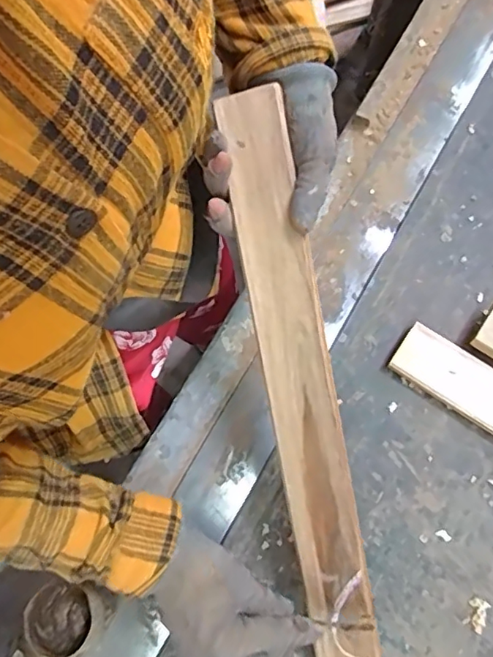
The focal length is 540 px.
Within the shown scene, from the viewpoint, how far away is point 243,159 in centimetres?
38.0

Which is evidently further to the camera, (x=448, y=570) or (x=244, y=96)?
(x=448, y=570)

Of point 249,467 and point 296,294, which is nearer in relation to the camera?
point 296,294

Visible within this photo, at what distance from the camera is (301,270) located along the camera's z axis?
385 mm

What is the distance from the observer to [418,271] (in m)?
0.540

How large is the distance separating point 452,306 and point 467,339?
0.035 m

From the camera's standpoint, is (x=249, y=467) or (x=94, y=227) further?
(x=249, y=467)

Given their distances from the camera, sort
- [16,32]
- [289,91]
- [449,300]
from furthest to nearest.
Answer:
[449,300] → [289,91] → [16,32]

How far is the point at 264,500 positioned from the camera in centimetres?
48.8

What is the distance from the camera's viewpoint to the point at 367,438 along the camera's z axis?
1.650 ft

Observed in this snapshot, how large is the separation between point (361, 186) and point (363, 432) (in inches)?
10.02

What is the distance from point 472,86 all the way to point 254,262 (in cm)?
40.0

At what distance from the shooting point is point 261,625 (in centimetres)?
37.9

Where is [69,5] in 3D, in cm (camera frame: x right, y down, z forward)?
(-5.3, -9.7, 15.8)

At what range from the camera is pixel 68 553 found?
1.197 ft

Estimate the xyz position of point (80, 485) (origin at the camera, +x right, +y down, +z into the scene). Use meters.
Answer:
(-0.119, 0.112, 0.387)

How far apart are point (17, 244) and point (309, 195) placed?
232mm

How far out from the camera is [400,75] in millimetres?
603

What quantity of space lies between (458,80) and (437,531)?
474mm

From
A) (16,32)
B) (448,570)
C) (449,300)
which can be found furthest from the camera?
(449,300)

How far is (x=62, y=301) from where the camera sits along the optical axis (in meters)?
0.201

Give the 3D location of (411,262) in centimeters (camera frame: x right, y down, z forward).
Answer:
(16.5, -6.7, 54.2)

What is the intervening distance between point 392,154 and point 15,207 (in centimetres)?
50.0
